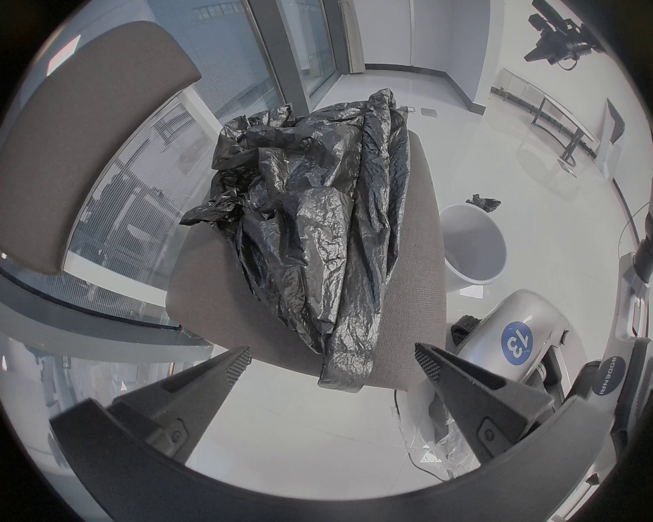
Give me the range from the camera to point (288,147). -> approx. 6.3 inches
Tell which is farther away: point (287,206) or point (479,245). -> point (479,245)
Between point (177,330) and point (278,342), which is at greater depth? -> point (177,330)
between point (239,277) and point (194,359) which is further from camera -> point (194,359)
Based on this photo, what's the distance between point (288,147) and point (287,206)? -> approx. 3.2 inches
